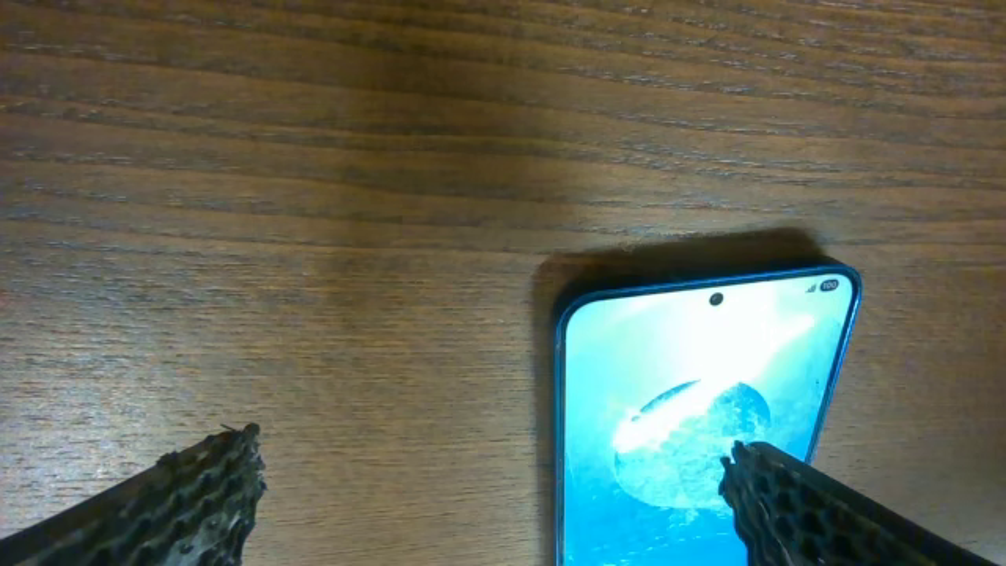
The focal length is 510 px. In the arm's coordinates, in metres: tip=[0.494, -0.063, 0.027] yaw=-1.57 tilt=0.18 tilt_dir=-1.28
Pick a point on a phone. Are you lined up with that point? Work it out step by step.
Phone: at (700, 360)
Spot straight below the gripper: (477, 367)
Error right in the image ≈ 0.054 m
Error up in the image ≈ 0.003 m
Image right, in the arm's axes = (cos(yaw), sin(yaw)) = (cos(-1.57), sin(-1.57)) = (0.001, -1.000)
Image up, in the arm's axes = (-sin(yaw), cos(yaw)) = (1.000, 0.001)
Move = error right × image right + error up × image up = 0.054 × (0.001, -1.000) + 0.003 × (1.000, 0.001) = (0.003, -0.054) m
New position = tip + move = (0.494, -0.063) + (0.003, -0.054) = (0.497, -0.117) m
Distance to move = √(0.003² + (-0.054)²) = 0.054 m
Lined up (within 0.02 m)? 0.054 ≥ 0.02, so no
